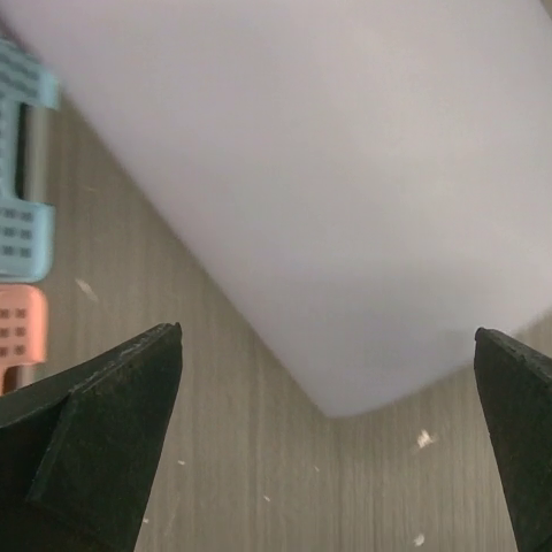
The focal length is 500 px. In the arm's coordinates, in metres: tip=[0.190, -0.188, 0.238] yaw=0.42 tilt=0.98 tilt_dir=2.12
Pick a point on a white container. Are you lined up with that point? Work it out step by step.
White container: pixel (367, 144)
Where the gripper would land if lowered straight down: (352, 335)
Error right in the picture ≈ 0.011 m
Error up in the picture ≈ 0.065 m
Picture right, in the arm's axes = (cos(yaw), sin(yaw)) = (cos(0.42), sin(0.42)) = (0.913, 0.408)
Picture up, in the arm's axes = (-sin(yaw), cos(yaw)) = (-0.408, 0.913)
Move = error right × picture right + error up × picture up = 0.011 × (0.913, 0.408) + 0.065 × (-0.408, 0.913) = (-0.016, 0.064) m
Target = tip + move = (0.190, -0.188) + (-0.016, 0.064) = (0.174, -0.124) m
Distance to move = √((-0.016)² + 0.064²) = 0.066 m
Lined up (within 0.02 m)? 0.066 ≥ 0.02, so no
